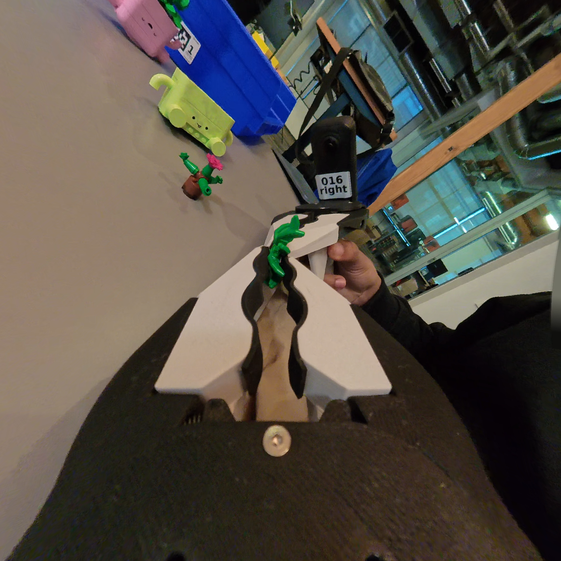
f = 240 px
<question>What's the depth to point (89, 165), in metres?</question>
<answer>approximately 0.140 m</answer>
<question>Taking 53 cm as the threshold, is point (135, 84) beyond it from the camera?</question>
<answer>no</answer>
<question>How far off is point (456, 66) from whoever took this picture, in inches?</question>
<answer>approximately 145.4 in</answer>
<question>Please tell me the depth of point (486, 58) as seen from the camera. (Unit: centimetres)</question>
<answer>approximately 300.7 cm</answer>
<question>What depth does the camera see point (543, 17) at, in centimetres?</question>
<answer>approximately 242.3 cm</answer>
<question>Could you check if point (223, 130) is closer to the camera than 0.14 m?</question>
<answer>no</answer>
